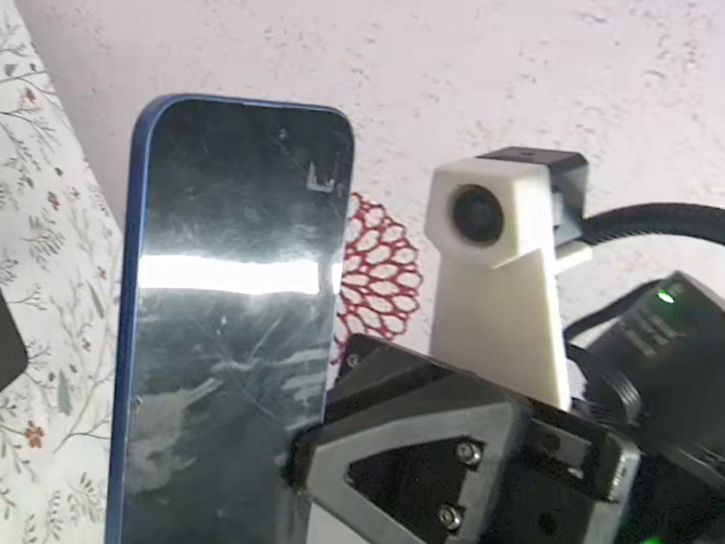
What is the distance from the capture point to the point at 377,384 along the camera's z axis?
0.245m

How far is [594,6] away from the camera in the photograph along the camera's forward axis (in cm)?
63.3

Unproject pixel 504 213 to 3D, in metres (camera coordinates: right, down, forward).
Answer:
(0.043, -0.019, 0.251)

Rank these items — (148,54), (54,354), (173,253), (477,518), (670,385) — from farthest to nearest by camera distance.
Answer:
(148,54) → (54,354) → (670,385) → (477,518) → (173,253)

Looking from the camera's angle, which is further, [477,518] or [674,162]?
[674,162]

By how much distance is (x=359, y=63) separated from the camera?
644 millimetres

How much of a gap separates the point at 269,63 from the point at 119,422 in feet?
1.759

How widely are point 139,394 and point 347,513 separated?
86mm

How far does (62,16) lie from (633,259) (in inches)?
22.90

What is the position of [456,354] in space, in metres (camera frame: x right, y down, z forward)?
(0.031, 0.030, 0.283)

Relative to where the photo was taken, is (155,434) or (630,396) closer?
(155,434)

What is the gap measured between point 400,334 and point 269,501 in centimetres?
51.5

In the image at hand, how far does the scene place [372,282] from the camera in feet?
2.297

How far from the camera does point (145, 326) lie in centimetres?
15.5

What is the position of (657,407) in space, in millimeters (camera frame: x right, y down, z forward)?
(101, 47, 306)

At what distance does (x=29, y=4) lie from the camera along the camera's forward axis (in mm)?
617

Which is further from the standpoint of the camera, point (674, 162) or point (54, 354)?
point (674, 162)

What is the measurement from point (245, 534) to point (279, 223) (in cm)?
8.7

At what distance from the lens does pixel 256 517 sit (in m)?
0.196

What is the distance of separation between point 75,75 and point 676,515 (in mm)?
598

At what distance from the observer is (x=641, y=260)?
0.683m

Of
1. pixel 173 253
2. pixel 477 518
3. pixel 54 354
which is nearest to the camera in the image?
pixel 173 253

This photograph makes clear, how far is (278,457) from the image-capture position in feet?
0.651
